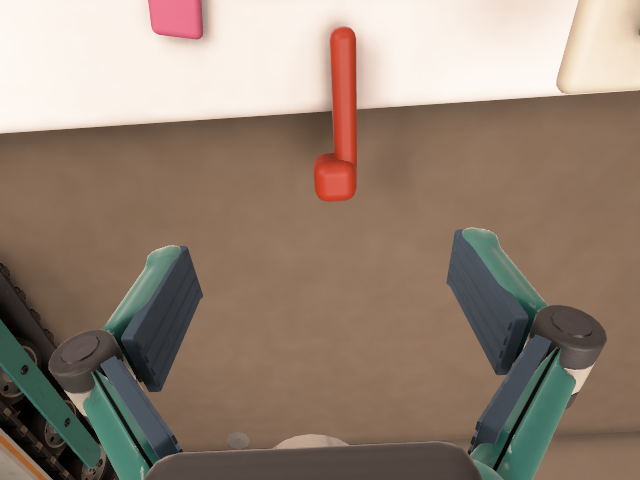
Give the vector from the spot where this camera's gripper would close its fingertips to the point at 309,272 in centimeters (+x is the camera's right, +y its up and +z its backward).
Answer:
(-1.6, -3.7, -36.7)

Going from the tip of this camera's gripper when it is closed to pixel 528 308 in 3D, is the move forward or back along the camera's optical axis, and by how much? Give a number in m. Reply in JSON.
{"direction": "back", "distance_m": 0.040}

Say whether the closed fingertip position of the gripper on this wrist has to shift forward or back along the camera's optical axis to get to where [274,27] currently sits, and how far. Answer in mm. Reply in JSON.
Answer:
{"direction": "forward", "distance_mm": 152}

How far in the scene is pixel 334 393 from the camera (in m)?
0.661

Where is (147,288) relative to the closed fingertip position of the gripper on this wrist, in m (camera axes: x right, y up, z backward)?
(-0.054, -0.006, 0.027)

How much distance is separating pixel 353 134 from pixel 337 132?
0.014 meters

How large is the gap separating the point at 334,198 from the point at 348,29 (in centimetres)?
13.3

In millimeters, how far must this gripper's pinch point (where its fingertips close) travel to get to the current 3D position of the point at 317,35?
235

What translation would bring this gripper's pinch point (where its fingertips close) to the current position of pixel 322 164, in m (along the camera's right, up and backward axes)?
(0.001, 0.075, -0.177)

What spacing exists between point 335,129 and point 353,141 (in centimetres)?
1.8

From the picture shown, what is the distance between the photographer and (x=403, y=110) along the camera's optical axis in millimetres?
383

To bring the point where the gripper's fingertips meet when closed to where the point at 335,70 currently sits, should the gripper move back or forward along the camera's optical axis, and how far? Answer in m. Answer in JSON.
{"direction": "forward", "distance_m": 0.140}

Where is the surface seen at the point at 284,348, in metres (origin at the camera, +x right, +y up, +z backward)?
(-0.059, -0.180, -0.591)

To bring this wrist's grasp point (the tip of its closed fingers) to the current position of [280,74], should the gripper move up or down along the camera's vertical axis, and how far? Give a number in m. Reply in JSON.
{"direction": "up", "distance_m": 0.151}

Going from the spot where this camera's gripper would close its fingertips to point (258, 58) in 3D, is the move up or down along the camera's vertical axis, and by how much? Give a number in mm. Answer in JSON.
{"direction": "up", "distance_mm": 161}

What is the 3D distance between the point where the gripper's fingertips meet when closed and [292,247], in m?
0.345

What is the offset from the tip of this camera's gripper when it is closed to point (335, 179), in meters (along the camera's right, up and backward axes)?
(0.013, 0.062, -0.177)

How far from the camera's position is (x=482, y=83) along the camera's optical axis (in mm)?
313

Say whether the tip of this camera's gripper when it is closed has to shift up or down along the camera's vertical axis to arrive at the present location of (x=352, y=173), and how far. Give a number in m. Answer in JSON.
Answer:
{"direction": "up", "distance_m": 0.067}

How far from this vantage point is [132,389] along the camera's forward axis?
81 mm
